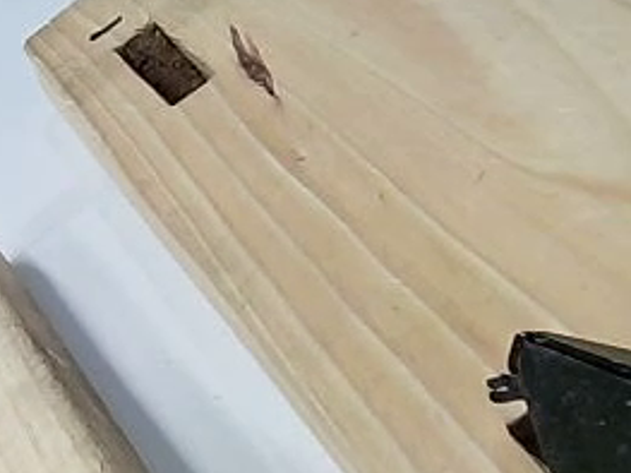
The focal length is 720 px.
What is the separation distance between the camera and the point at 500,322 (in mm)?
116

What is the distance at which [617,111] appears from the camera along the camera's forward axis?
0.436 ft

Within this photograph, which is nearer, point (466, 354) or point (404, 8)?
point (466, 354)

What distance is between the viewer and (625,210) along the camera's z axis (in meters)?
0.122

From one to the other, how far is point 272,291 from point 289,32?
0.068 metres

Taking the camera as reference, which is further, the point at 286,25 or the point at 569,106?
the point at 286,25

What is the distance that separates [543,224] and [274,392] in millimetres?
59

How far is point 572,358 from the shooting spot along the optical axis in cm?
8.1

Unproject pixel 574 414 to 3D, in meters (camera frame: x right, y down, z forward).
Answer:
(0.026, 0.018, 0.080)

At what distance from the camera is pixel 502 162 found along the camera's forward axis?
5.25 inches

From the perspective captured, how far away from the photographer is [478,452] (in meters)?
0.106

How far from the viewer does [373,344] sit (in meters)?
0.119

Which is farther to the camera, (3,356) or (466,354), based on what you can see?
(3,356)

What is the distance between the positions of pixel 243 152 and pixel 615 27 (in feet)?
0.227

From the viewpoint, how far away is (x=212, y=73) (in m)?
0.170

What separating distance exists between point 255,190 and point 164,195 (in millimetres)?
21

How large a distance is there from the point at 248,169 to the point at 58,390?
5.9cm

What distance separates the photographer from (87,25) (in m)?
0.198

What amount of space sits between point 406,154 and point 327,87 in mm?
26

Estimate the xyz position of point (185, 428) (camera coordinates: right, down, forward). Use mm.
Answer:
(-27, 40, 148)

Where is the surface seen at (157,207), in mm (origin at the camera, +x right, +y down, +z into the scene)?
(-34, -6, 152)
